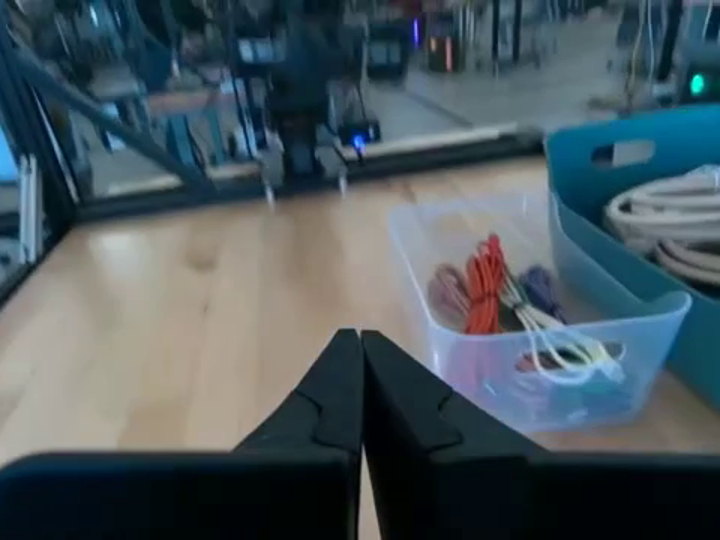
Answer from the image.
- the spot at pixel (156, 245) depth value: 0.593 meters.
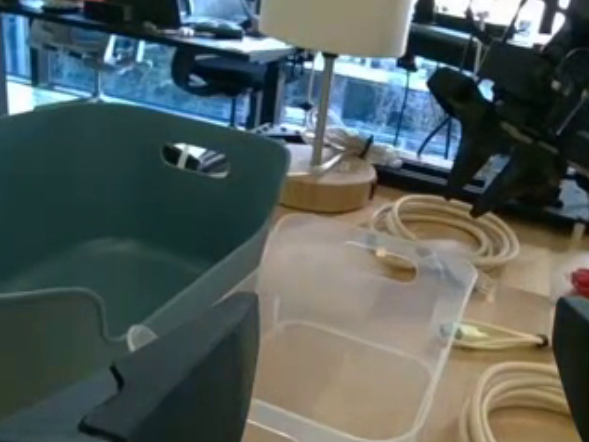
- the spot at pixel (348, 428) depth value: 0.350 meters.
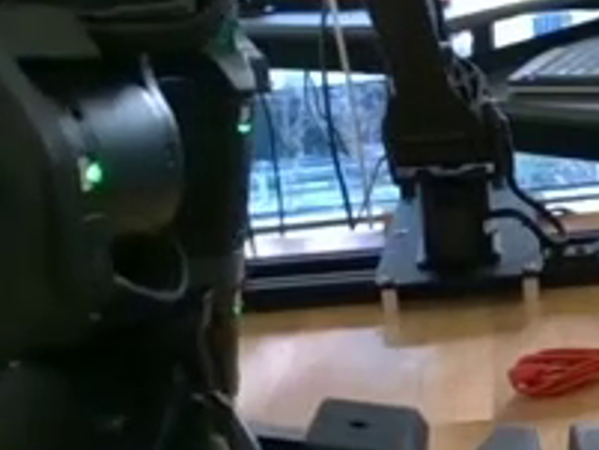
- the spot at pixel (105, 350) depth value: 0.272 meters.
